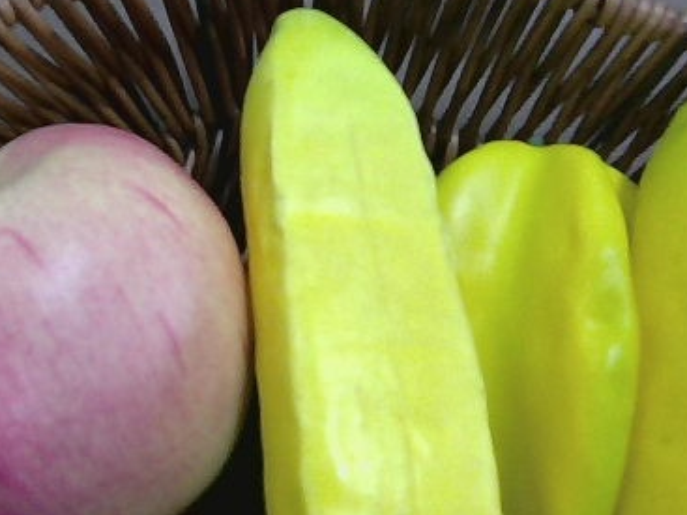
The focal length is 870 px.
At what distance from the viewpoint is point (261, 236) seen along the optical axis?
0.146 m

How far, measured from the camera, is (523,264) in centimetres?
16.7

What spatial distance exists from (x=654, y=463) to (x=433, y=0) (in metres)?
0.103

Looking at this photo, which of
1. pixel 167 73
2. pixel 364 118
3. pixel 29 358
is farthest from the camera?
pixel 167 73

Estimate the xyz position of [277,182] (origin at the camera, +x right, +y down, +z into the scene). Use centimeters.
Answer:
(-1.1, -1.3, 14.6)

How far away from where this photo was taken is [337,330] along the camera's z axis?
5.35 inches

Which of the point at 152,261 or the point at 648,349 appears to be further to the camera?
the point at 648,349

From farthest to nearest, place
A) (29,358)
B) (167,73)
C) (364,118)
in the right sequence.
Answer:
(167,73), (364,118), (29,358)

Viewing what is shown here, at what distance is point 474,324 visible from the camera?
16.8cm

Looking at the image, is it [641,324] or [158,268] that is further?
[641,324]

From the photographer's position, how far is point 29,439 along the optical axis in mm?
128

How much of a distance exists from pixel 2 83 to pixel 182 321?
78mm

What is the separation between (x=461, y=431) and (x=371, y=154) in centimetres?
4.9

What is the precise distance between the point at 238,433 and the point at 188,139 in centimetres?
8.2

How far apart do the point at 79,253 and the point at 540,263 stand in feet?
0.277

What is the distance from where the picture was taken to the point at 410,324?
13.9 cm

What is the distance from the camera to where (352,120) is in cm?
15.4

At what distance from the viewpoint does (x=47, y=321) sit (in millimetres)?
128

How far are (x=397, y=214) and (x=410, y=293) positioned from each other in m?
0.014

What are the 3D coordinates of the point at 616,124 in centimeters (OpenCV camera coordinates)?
(6.4, -3.1, 20.8)

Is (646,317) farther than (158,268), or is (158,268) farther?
(646,317)

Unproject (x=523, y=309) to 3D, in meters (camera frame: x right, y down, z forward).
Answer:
(0.033, 0.010, 0.164)

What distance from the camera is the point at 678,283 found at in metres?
0.159
